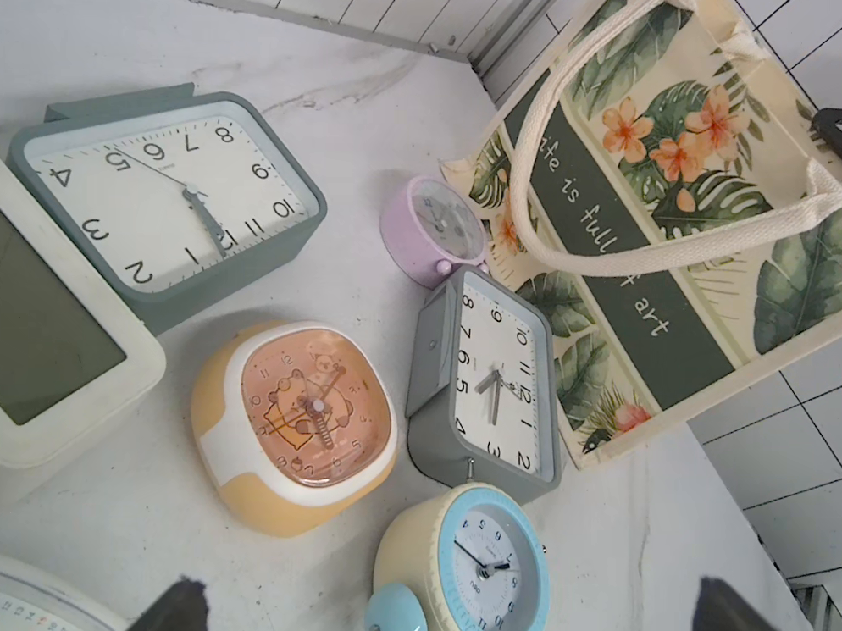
### The grey square analogue alarm clock seen at (484, 418) sideways from the fingers: how far? Give it in cm. Leave out the unit. Use signs: + is right.
+3.1

### Forward distance along the approach axis, fingertips to the small lilac round clock seen at (433, 231)? Give it in cm. Leave out the unit.
34.1

### Ignoring left-right and up-down, how far ahead of the fingers along the approach axis is the grey square analogue alarm clock seen at (484, 418)? Give it in cm. Leave out the unit.
22.9

### how much do we shift the wrist sideways to center the fingers on the canvas bag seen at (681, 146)
Give it in cm. Leave out the unit. Count right as positive.
+16.5

### How far forward is the canvas bag, measured from the fingertips along where the gripper points? Give it in cm. Leave out the unit.
32.0

